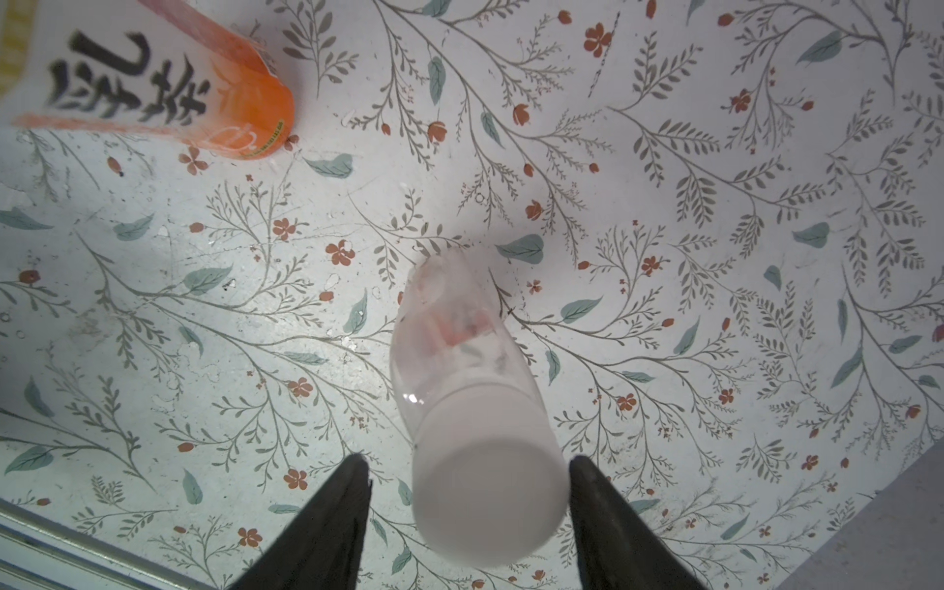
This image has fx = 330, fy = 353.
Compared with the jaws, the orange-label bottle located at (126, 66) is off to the left.
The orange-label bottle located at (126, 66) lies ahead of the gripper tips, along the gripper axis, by 42 millimeters.
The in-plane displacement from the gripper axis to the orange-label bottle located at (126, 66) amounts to 94 millimeters left and 98 millimeters up.
